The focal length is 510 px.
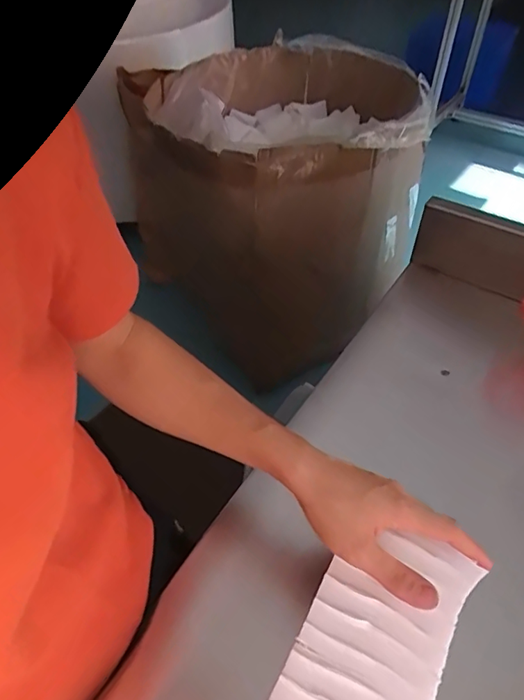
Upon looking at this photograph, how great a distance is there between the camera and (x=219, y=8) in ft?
7.251

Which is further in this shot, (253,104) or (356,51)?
(253,104)

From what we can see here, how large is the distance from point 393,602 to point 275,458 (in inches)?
5.27

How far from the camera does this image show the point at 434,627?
36.2 cm

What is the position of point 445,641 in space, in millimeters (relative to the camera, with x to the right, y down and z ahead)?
(129, 204, 358)

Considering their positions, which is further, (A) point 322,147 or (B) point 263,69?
(B) point 263,69

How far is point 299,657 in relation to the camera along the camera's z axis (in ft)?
1.151

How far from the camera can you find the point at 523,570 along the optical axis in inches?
20.49

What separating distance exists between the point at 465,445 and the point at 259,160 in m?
0.839

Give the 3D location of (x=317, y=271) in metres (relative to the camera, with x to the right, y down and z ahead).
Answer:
(0.156, -0.221, 1.444)

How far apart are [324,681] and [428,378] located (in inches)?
15.74

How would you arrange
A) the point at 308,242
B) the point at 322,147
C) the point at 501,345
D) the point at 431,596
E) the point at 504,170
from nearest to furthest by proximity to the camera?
1. the point at 431,596
2. the point at 501,345
3. the point at 322,147
4. the point at 308,242
5. the point at 504,170

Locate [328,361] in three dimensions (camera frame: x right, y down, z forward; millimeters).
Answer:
(212, 37, 1635)

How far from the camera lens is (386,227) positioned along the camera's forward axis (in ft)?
4.729

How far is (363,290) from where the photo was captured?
1.562 meters

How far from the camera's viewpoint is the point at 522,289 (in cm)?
70.2

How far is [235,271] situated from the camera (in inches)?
53.22

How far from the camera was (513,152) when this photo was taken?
252.0cm

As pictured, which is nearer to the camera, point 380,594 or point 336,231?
point 380,594

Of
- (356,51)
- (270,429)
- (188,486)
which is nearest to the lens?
(270,429)

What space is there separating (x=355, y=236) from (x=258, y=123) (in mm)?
554

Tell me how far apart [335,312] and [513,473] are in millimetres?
1029

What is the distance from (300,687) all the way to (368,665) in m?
0.049
